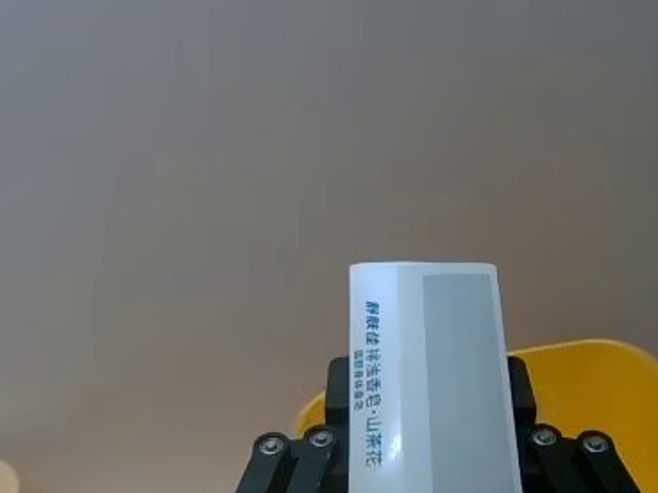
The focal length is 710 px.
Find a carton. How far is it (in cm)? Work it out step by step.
Location: (428, 386)
Endpoints: (349, 396), (510, 396)
Apparent size = 510 - 349 = 161 px
Real size: about 3.4 cm
Depth = focal length * real size / apparent size = 710 * 3.4 / 161 = 15.0 cm
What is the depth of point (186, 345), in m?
0.428
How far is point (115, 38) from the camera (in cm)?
33.8
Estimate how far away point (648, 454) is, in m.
0.402
